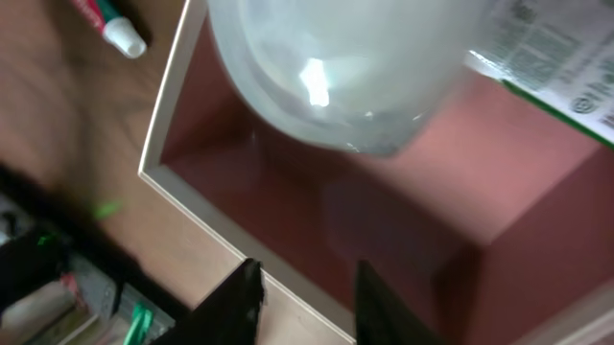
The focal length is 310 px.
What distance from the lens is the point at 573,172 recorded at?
0.169m

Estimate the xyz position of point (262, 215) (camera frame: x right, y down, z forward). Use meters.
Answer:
(-0.024, 0.025, 0.180)

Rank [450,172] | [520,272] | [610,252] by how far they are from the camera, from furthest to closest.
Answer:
[450,172] > [520,272] > [610,252]

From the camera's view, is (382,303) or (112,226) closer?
(382,303)

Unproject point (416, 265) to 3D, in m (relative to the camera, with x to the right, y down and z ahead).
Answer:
(0.080, 0.067, 0.220)

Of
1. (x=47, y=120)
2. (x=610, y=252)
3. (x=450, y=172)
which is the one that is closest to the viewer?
(x=610, y=252)

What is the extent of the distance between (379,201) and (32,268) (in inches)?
14.09

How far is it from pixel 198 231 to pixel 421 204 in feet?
0.663

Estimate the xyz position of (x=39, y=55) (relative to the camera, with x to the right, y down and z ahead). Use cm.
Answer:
(-25.7, -11.3, 30.0)

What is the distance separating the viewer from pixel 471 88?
0.175 meters

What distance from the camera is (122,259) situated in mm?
357

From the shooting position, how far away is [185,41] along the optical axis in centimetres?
13.1

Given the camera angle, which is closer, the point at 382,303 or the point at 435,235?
the point at 382,303

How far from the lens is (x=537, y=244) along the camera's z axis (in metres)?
0.161

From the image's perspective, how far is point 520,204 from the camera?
0.185m

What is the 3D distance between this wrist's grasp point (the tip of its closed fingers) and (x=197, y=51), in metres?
0.108

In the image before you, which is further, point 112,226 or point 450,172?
point 112,226

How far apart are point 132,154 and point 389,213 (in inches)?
9.45

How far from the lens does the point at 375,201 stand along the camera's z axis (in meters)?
0.218

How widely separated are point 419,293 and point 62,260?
0.377 m

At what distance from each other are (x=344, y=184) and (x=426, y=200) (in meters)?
0.055

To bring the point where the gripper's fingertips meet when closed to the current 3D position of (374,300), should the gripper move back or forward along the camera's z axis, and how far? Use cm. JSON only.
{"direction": "back", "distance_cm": 2.4}

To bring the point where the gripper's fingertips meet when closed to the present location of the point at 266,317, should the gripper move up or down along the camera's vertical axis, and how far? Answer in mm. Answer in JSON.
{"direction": "down", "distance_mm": 106}

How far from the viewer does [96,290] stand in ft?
1.130

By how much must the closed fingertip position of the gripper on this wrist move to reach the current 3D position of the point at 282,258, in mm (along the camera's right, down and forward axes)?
(-11, 10, 64)

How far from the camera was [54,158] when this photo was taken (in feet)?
1.129

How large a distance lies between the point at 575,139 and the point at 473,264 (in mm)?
91
